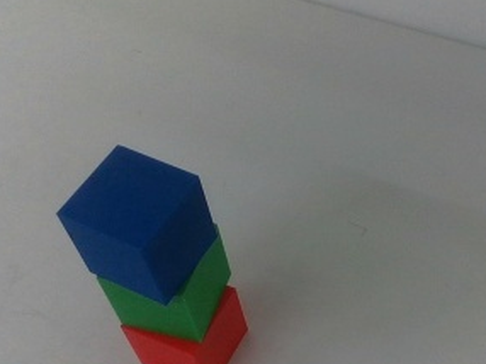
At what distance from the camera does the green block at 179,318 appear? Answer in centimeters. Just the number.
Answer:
41.9
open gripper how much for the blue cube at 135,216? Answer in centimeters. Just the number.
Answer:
6.8
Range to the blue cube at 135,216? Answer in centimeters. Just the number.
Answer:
36.1
